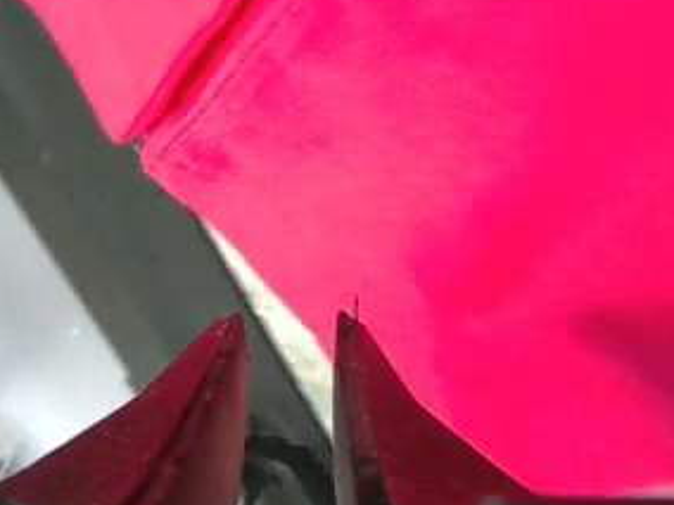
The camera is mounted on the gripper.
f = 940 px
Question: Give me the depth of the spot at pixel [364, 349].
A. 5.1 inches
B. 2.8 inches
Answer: A. 5.1 inches

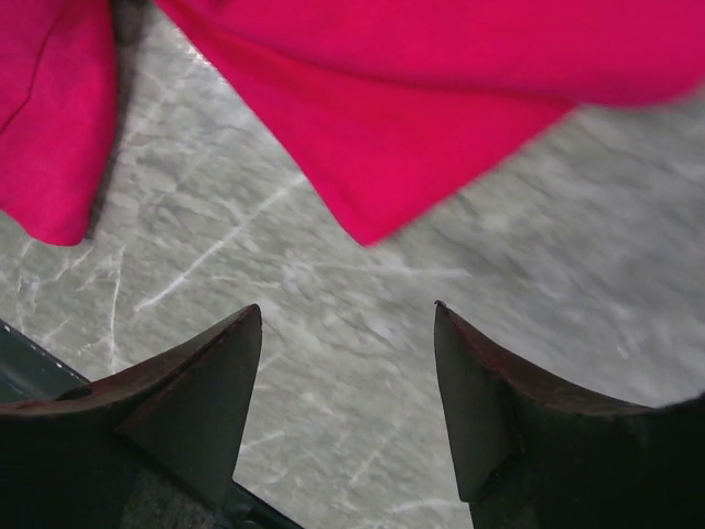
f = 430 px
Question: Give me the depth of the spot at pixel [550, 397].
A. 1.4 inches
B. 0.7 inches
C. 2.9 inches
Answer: C. 2.9 inches

